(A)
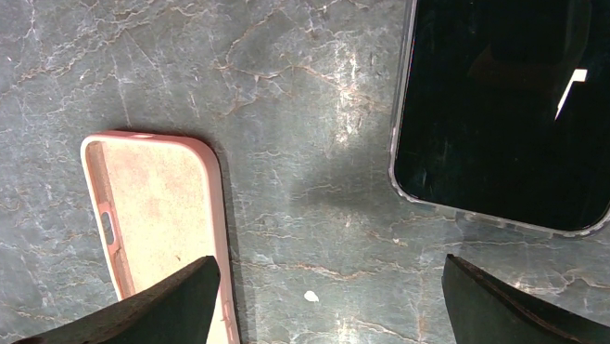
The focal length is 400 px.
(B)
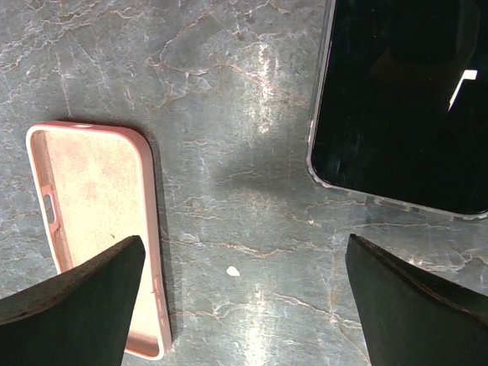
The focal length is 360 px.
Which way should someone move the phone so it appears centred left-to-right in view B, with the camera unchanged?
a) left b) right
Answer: a
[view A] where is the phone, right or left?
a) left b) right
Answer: b
